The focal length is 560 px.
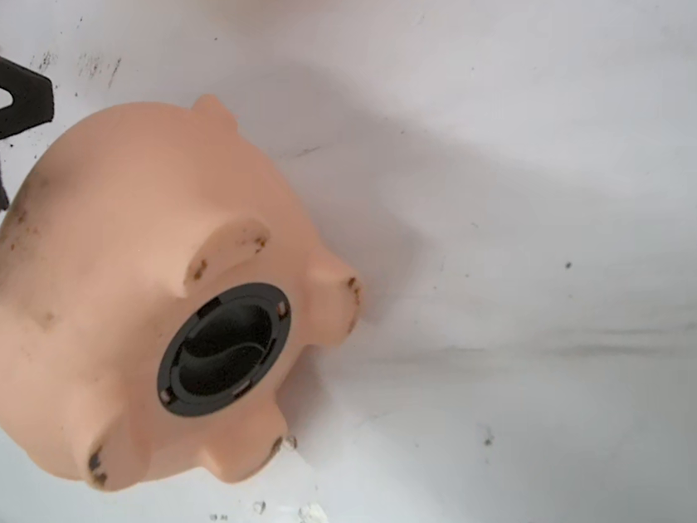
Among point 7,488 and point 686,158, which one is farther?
point 7,488

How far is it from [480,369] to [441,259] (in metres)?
0.034

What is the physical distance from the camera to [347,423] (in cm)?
18.8

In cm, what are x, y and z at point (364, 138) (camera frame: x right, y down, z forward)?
(0.4, -4.4, 21.4)

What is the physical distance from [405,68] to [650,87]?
0.077 metres

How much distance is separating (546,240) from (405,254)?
4.2cm

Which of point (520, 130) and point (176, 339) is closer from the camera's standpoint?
point (176, 339)

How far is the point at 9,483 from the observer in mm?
267

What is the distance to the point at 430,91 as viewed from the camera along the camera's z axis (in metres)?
0.205

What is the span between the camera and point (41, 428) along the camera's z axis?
0.405 ft

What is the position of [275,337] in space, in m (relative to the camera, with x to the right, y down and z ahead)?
(-0.021, 0.019, 0.149)

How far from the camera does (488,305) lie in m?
0.176

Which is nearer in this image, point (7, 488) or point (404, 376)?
point (404, 376)

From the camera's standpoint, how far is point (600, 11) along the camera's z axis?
0.184m

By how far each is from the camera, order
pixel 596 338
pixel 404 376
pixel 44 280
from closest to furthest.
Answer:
pixel 44 280
pixel 596 338
pixel 404 376

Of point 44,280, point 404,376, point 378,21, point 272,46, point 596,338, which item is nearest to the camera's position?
point 44,280

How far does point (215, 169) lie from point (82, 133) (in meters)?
0.038

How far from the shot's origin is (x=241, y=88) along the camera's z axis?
254 millimetres

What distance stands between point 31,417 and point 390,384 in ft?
0.352

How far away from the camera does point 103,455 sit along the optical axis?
0.393 feet

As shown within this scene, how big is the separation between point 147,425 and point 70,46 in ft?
1.021

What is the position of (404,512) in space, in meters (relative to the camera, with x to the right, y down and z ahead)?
(0.015, 0.069, 0.173)

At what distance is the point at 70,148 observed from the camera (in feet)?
0.434
